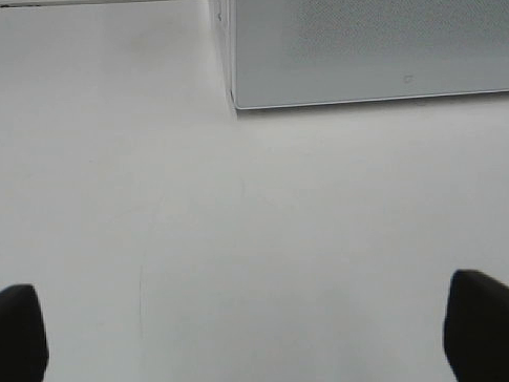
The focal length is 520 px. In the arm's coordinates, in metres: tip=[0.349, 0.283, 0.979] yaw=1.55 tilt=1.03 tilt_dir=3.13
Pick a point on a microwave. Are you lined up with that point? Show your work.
Microwave: pixel (305, 41)
Spot straight below the gripper: below the picture
Error right in the picture ≈ 0.056 m
Error up in the picture ≈ 0.369 m
Picture right, in the arm's axes = (cos(yaw), sin(yaw)) = (cos(1.55), sin(1.55)) = (0.021, 1.000)
Picture up, in the arm's axes = (-sin(yaw), cos(yaw)) = (-1.000, 0.021)
Move = error right × picture right + error up × picture up = 0.056 × (0.021, 1.000) + 0.369 × (-1.000, 0.021) = (-0.368, 0.064) m
Target = tip + move = (0.349, 0.283) + (-0.368, 0.064) = (-0.019, 0.347) m
Distance to move = √((-0.368)² + 0.064²) = 0.374 m
Lined up (within 0.02 m)? 0.374 ≥ 0.02, so no
